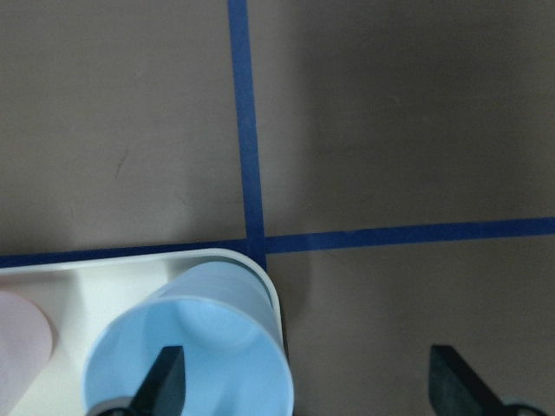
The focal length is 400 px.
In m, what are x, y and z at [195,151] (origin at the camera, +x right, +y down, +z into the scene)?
(-0.045, -0.031, 0.216)

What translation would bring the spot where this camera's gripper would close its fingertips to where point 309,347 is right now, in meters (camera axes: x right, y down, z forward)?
(0.005, 0.022, 0.073)

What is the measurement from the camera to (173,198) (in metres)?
0.22

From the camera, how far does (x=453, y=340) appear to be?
0.765ft

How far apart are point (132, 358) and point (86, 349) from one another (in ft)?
0.23

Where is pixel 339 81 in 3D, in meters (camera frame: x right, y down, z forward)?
(0.031, -0.068, 0.211)

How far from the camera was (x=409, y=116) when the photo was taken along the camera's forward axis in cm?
21.4

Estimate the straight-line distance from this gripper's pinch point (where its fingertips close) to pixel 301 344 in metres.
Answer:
0.08

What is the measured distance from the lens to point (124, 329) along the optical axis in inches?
6.77

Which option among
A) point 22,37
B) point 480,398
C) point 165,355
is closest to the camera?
point 480,398

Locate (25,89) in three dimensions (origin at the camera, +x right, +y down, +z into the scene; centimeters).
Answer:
(-13.4, -6.3, 21.1)

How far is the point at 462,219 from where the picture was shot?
0.22 metres

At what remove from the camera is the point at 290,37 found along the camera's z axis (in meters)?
0.21

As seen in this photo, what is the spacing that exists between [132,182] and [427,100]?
0.538ft

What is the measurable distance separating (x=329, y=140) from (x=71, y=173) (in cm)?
14.1

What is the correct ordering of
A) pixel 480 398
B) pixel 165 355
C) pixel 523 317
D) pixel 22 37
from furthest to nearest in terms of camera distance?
pixel 523 317
pixel 22 37
pixel 165 355
pixel 480 398

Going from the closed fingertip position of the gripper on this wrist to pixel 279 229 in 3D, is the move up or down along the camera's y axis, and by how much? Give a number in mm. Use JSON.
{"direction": "up", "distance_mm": 47}

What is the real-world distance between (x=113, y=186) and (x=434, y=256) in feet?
0.59

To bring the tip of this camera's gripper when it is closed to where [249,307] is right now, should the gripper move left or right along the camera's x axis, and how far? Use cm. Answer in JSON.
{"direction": "left", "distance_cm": 2.5}

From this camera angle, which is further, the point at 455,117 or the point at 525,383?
the point at 525,383

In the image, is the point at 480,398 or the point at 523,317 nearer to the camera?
the point at 480,398

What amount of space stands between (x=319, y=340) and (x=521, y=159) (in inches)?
5.89

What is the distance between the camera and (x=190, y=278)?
0.598 ft

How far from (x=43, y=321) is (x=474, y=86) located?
26.6cm

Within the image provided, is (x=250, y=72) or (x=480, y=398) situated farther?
(x=250, y=72)

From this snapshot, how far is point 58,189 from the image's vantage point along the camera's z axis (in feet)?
0.72

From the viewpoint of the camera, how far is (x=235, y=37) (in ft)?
0.68
